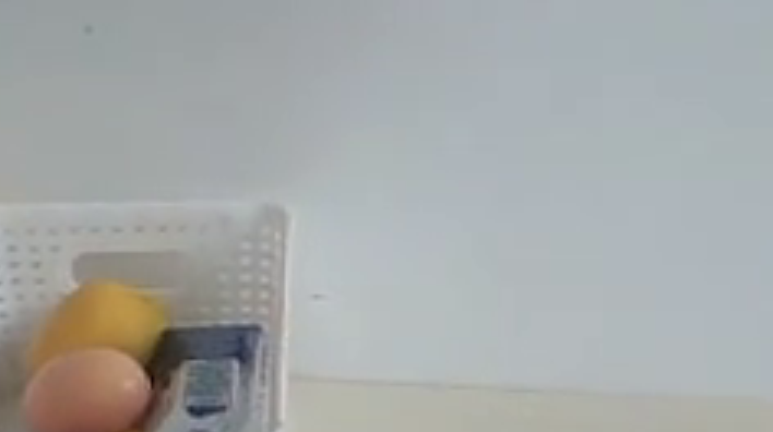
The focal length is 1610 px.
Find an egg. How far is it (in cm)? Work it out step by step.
Location: (86, 394)
Edge pixels: (24, 399), (149, 399)
Span in the image = 149 - 24 = 125 px
True span ≈ 5.1 cm
Distance = focal length * true span / span in the image = 1610 * 5.1 / 125 = 65.7 cm
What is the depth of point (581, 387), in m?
0.744
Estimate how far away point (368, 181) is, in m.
0.704
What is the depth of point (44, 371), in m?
0.653
